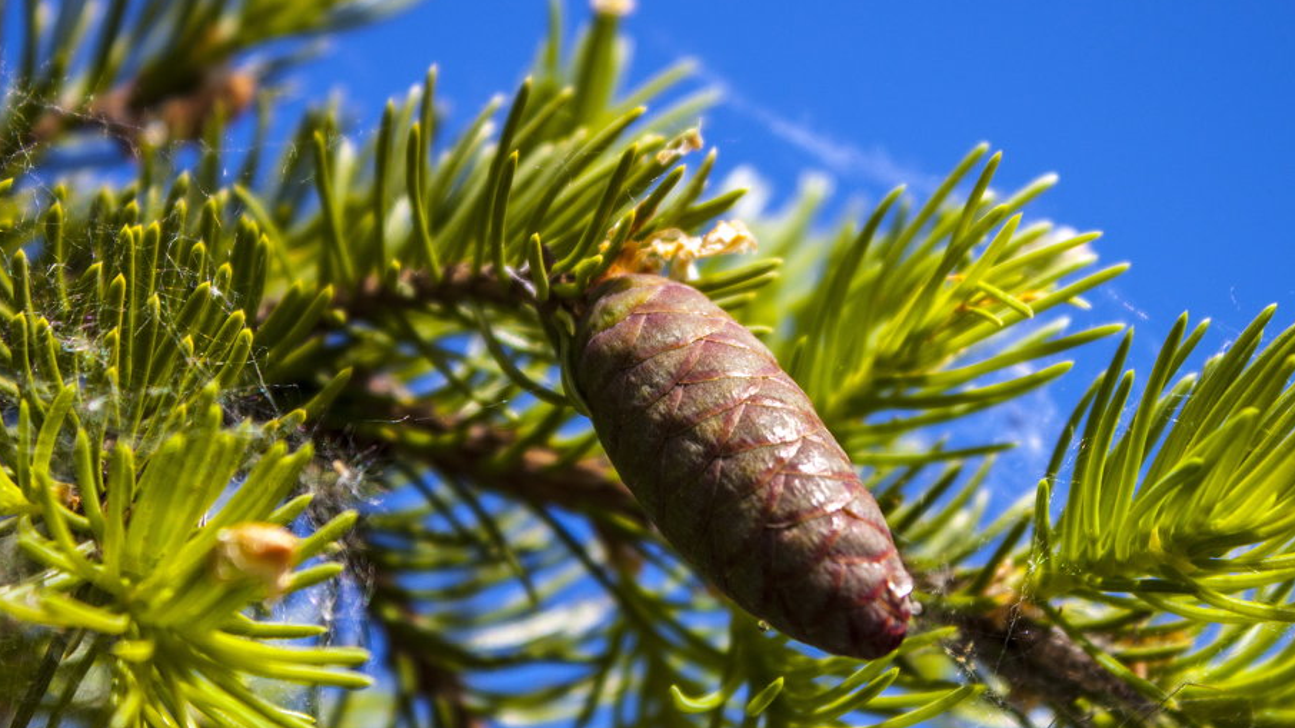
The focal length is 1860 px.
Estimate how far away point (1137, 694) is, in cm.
19.7
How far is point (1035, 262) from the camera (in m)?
0.206
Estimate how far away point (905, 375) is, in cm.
21.1
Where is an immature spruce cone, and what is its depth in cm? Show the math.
Location: (738, 468)
Opposite edges: (595, 286), (889, 650)
Size in the image = sqrt((889 - 595)^2 + (650 - 286)^2) = 468 px
Real size ≈ 4.2 cm
Distance from the camera = focal length * real size / size in the image = 1860 * 4.2 / 468 = 16.7 cm
